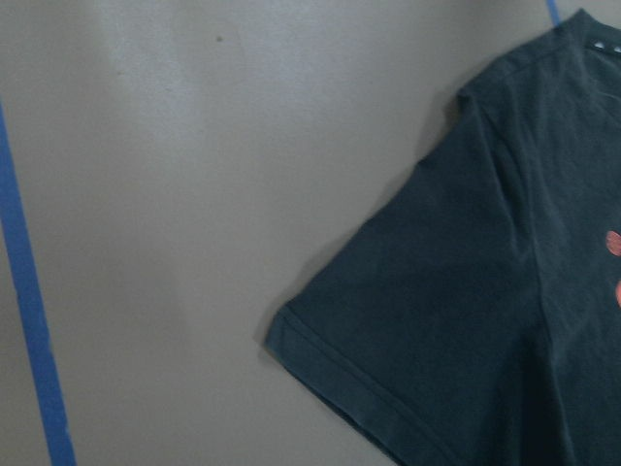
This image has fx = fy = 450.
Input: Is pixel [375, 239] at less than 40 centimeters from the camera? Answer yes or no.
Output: Yes
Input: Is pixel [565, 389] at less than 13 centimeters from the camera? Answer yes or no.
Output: No
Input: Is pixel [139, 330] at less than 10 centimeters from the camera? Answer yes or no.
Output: No
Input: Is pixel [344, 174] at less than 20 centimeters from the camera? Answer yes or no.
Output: No
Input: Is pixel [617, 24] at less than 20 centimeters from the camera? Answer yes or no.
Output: No
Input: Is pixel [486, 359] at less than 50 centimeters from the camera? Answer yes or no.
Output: Yes
